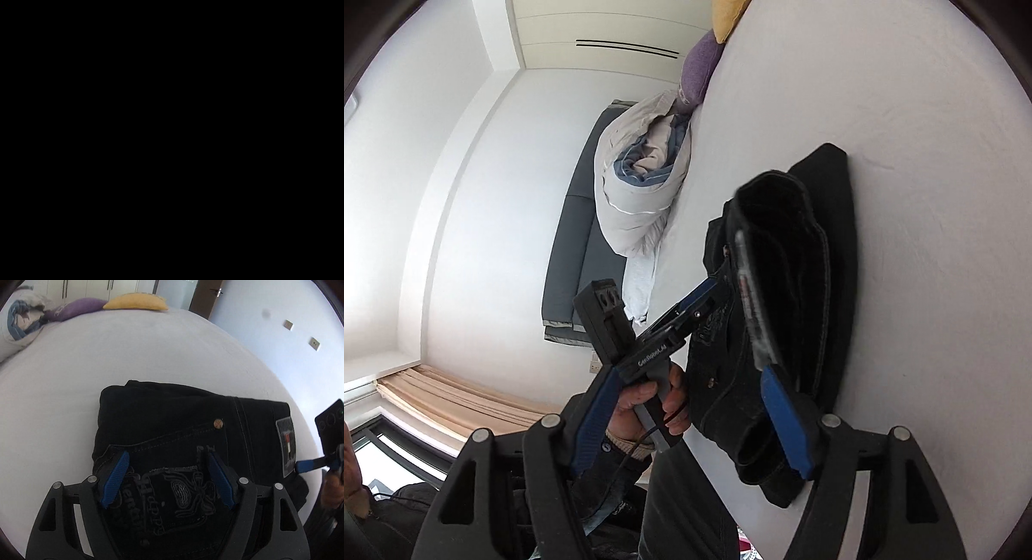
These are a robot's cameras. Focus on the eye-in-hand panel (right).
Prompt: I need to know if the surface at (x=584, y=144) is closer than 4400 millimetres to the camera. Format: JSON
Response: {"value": true}

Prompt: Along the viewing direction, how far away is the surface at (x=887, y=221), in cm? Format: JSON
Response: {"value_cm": 11.1}

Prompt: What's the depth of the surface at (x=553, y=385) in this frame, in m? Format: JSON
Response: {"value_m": 1.742}

